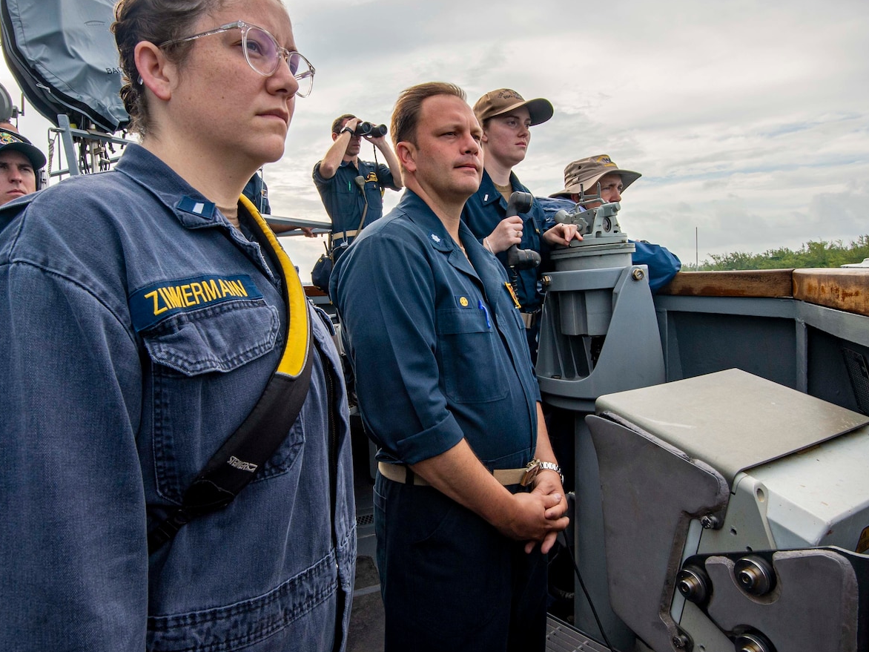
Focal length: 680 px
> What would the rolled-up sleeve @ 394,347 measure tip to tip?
about 0.41 meters
